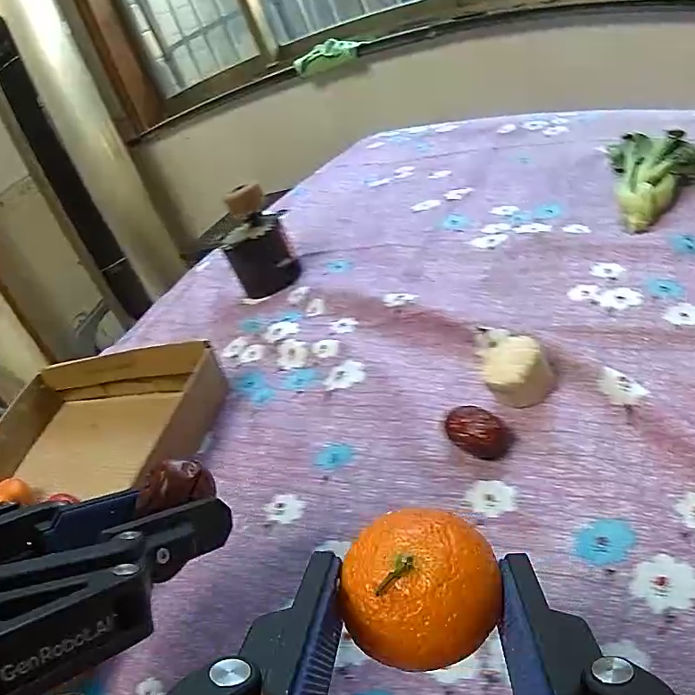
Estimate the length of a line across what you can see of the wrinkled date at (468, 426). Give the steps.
Physical span ≈ 3.3 cm
Opposite edges: (446, 415), (510, 447)
Span in pixels = √((510 − 446)² + (447 − 415)²) = 72 px
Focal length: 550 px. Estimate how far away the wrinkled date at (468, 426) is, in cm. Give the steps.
Depth = focal length × physical span ÷ span in pixels = 550 × 3.3 ÷ 72 = 25.2 cm
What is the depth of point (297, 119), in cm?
145.4
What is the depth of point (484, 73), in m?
1.14
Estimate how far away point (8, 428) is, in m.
0.36
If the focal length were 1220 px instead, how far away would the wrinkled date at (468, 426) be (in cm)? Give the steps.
Depth = focal length × physical span ÷ span in pixels = 1220 × 3.3 ÷ 72 = 55.9 cm
